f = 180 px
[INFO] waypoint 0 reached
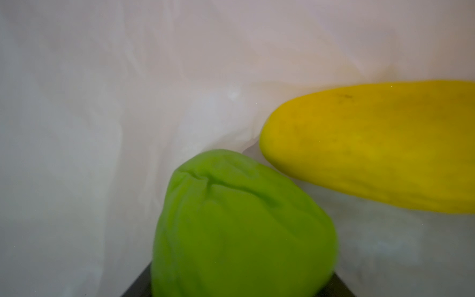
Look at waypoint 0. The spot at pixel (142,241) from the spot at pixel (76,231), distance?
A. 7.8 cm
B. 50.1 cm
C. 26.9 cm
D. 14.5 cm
A.

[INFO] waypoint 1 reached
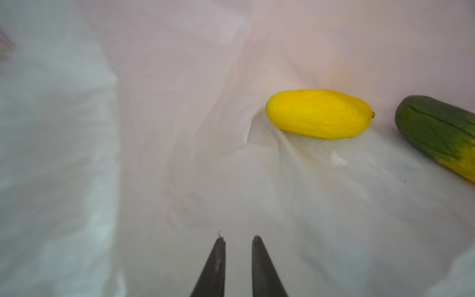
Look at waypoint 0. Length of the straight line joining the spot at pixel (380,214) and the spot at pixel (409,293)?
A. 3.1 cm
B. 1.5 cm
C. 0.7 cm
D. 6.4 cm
A.

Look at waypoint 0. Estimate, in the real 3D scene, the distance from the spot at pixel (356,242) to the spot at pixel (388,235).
1.5 cm.

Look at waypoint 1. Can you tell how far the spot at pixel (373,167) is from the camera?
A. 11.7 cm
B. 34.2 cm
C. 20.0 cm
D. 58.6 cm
C.

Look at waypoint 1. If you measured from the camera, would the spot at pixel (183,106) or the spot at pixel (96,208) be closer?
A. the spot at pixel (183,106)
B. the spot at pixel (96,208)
B.

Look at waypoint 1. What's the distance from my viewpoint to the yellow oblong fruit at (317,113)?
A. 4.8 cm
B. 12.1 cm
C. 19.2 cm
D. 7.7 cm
C.

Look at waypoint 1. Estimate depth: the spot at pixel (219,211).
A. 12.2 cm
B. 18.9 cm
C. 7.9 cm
B.

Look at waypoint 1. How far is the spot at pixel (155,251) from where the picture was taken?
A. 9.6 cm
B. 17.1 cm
B.

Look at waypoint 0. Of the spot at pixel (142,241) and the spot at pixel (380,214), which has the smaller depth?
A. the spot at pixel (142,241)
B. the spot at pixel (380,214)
B.

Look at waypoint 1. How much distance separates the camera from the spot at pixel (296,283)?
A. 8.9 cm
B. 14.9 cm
B.

